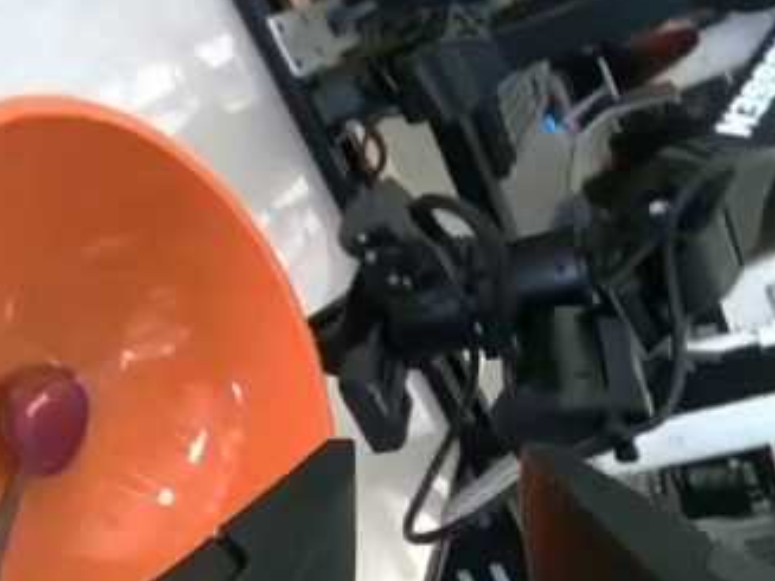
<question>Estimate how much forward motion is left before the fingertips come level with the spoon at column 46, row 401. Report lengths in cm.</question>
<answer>Around 18.2 centimeters.</answer>
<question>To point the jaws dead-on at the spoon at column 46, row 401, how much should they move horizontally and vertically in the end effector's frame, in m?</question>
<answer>Left 0.141 meters / down 0.072 meters.</answer>
